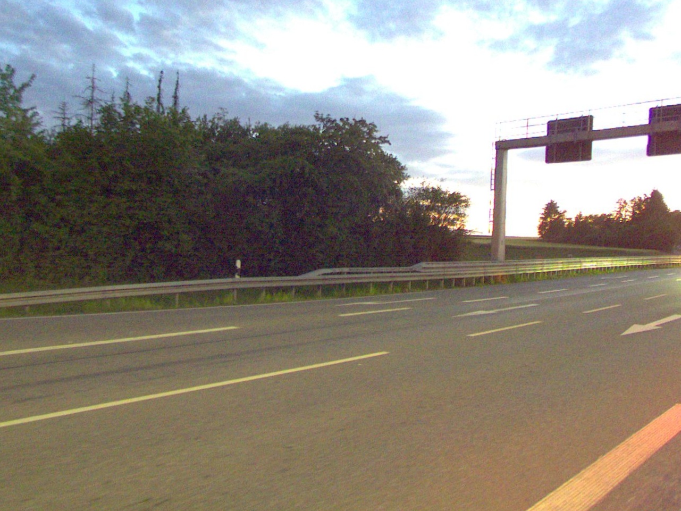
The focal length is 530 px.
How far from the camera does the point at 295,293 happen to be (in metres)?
19.0

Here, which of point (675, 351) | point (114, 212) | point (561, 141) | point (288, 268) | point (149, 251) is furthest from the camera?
point (561, 141)

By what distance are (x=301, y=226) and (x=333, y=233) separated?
165 cm

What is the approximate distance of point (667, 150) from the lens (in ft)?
88.7

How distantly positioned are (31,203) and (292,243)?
33.5ft

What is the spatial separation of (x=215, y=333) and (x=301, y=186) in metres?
15.4

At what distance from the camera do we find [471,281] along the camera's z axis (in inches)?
1146

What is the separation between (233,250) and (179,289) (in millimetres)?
5667

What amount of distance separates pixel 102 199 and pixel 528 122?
22.9 m

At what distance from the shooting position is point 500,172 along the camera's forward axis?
102 feet

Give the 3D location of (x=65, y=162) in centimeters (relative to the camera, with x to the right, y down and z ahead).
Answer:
(-944, -308, 1711)

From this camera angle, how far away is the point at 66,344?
7977 millimetres

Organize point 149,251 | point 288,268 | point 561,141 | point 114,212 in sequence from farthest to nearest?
point 561,141
point 288,268
point 149,251
point 114,212

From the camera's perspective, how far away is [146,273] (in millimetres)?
18020

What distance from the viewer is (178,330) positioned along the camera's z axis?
31.7 ft

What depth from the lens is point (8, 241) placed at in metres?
15.1

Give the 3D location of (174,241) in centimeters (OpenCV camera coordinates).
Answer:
(-593, -49, 1821)

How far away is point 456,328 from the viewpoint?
34.8 ft

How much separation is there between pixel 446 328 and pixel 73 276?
12.3m

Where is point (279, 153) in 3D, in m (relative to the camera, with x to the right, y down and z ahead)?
(-2.69, -4.31, 23.07)

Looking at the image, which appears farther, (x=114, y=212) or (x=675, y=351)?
(x=114, y=212)

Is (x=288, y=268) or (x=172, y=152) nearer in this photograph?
(x=172, y=152)

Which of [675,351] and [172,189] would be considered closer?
[675,351]
